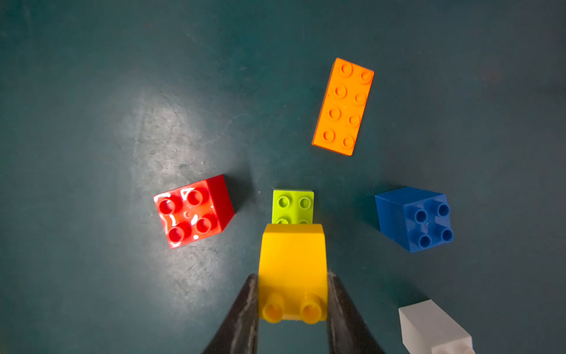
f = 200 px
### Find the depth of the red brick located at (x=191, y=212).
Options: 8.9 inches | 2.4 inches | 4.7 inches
4.7 inches

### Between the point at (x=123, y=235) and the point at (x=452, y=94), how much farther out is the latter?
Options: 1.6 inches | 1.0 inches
1.0 inches

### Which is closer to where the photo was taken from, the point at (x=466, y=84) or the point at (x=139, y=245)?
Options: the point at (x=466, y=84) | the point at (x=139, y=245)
the point at (x=139, y=245)

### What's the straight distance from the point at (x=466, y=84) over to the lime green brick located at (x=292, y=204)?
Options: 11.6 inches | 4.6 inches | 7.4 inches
7.4 inches

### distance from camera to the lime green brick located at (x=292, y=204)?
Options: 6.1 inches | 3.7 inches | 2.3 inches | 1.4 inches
6.1 inches

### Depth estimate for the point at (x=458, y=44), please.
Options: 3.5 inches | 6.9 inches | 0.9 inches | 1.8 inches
6.9 inches

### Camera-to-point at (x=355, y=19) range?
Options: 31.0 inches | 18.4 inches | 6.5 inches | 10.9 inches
6.5 inches

